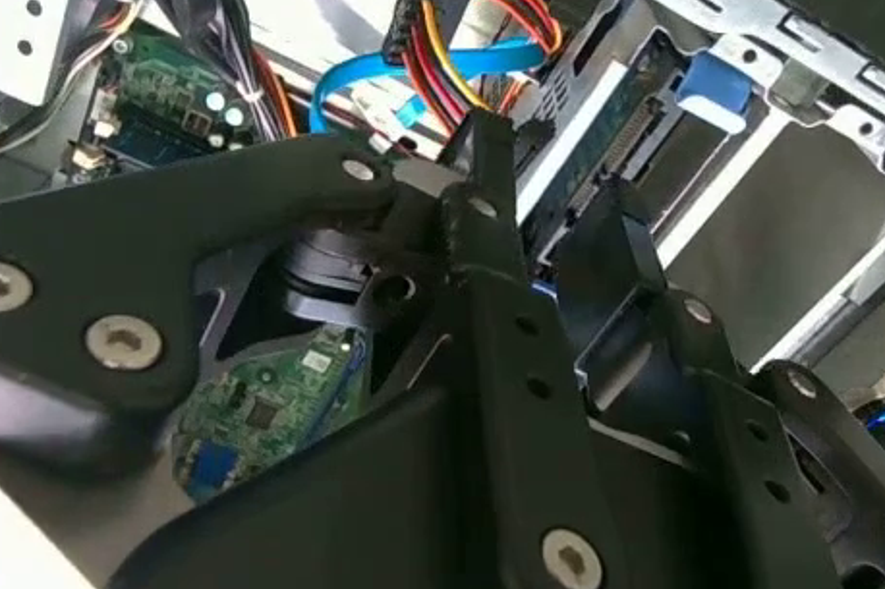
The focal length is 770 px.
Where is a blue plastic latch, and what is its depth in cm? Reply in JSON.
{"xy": [713, 93], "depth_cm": 17.5}
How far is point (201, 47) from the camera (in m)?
0.250
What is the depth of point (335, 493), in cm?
6.7
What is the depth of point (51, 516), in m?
0.061
